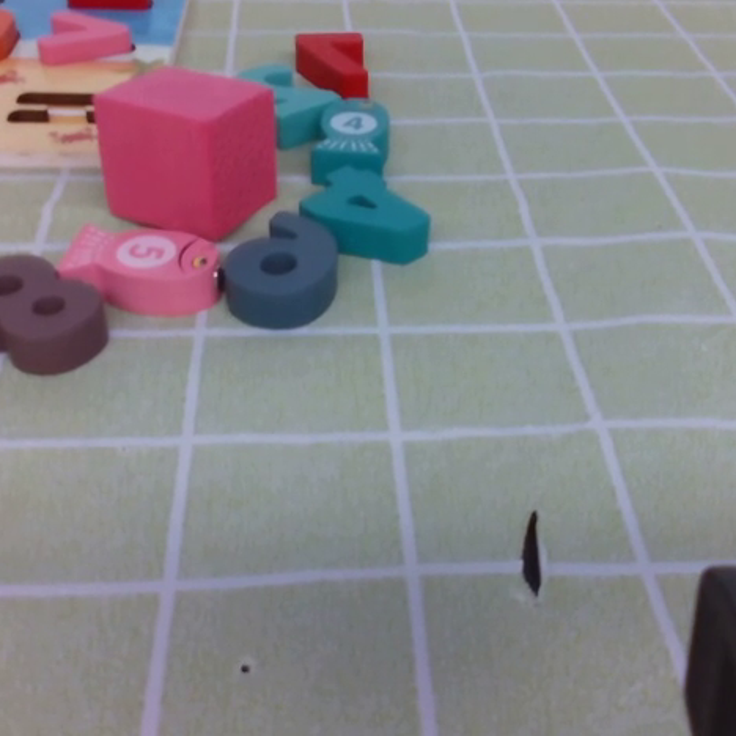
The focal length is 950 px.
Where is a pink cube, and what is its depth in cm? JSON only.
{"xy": [186, 137], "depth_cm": 26.5}
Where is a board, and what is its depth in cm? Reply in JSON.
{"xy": [3, 131], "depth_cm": 32.4}
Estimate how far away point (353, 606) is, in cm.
19.6
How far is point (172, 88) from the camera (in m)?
0.28
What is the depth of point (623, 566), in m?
0.21
